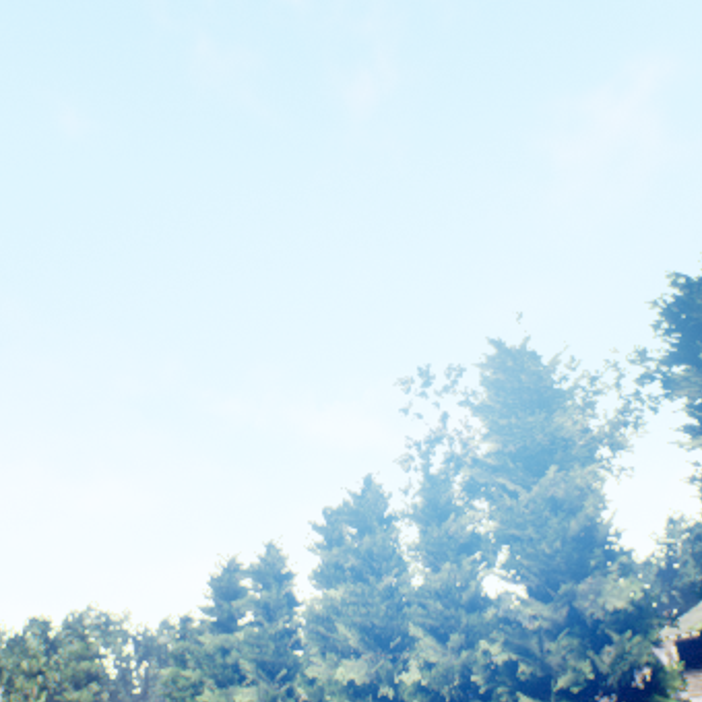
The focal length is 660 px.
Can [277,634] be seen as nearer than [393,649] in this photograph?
No

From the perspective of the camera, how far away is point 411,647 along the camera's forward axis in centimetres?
2645

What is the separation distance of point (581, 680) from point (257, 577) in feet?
80.2

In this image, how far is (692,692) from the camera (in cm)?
3635

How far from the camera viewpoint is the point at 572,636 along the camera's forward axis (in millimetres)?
17646

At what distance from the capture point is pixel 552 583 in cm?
1910

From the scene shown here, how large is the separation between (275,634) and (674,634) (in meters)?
23.1

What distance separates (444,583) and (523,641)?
550cm

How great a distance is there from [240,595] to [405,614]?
72.3 ft

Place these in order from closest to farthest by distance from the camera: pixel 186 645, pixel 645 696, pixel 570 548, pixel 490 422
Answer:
pixel 645 696, pixel 570 548, pixel 490 422, pixel 186 645

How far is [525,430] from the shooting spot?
20.6m

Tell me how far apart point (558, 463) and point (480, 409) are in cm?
320

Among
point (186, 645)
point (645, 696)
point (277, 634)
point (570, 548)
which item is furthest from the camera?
point (186, 645)

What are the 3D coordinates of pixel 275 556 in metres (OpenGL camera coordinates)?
(-4.31, -12.22, -37.81)

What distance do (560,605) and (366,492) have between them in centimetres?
1153

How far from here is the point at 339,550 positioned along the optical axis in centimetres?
2947

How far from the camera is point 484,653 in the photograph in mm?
22343

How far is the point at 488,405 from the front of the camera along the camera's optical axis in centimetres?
2197

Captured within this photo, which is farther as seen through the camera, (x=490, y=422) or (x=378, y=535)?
(x=378, y=535)

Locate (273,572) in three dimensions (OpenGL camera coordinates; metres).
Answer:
(-4.48, -13.32, -38.13)

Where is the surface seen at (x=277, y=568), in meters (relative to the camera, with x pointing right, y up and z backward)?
(-4.25, -13.11, -38.23)

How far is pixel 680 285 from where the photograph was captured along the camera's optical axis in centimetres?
1769

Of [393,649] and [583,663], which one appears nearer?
[583,663]
